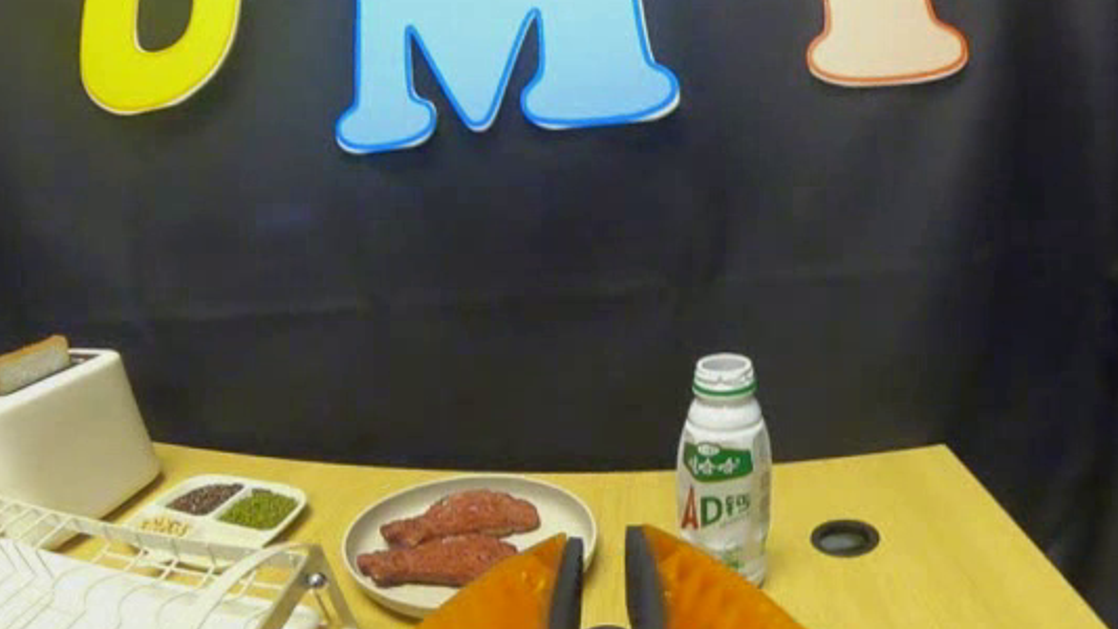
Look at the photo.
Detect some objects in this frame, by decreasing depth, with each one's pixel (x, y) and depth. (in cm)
- white plate: [561, 512], 53.8 cm
- brown meat piece: [487, 512], 52.6 cm
- brown meat piece: [456, 560], 45.3 cm
- white green bottle: [724, 466], 39.6 cm

